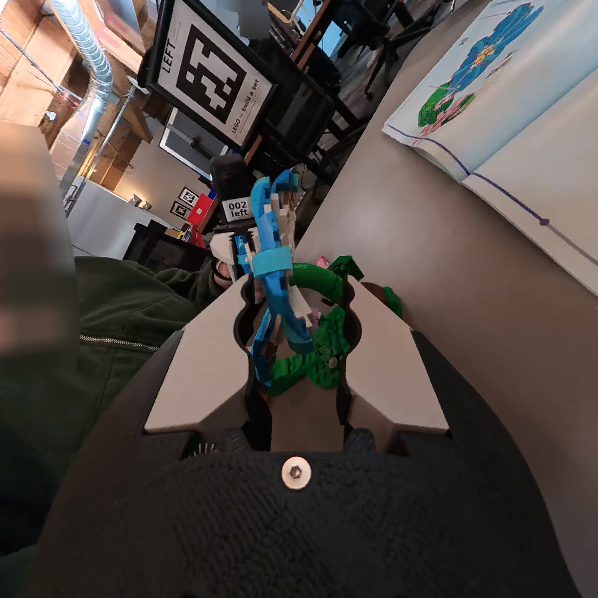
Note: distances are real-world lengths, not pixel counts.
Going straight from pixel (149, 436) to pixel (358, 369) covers 58 millimetres.
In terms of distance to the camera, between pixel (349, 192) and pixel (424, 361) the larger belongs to pixel (349, 192).
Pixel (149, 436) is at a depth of 61 millimetres.
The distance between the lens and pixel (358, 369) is 77 millimetres.
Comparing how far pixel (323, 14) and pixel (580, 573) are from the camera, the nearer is pixel (580, 573).
